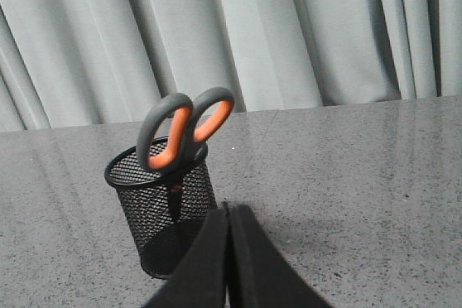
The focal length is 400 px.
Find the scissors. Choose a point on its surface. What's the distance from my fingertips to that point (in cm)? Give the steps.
Where the fingertips would meet: at (234, 238), depth ≈ 11.7 cm
Scissors: at (187, 138), depth ≈ 29.6 cm
Ahead = object depth - fingertip depth = 29.6 - 11.7 = 17.9 cm
Right of the fingertips ≈ -3.3 cm
Down from the fingertips ≈ -2.4 cm
Straight-line distance = sqrt(ahead^2 + right^2 + down^2) = sqrt(17.9^2 + (-3.3)^2 + (-2.4)^2) = 18.4 cm
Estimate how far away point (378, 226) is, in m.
0.353
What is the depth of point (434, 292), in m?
0.279
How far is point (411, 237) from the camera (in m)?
0.332
